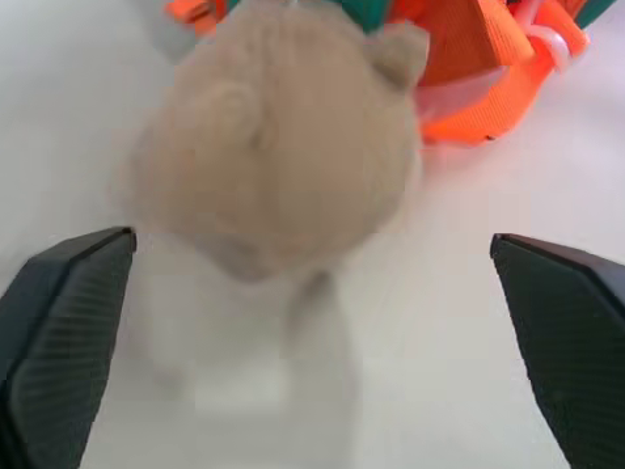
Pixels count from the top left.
Q1. Is point [502, 254] out past 50 mm from the camera? (yes/no)
A1. Yes

Q2. Depth-wise, point [322, 37] or point [38, 360]: which comes first?
A2. Point [38, 360]

Q3. Work out how far point [568, 43] is from the camera's viewpoint.
A3. 218 mm

Q4. Which is closest to the camera between point [55, 305] and point [533, 353]?
A4. Point [55, 305]

Q5. what depth is point [270, 146] at
A5. 102 mm

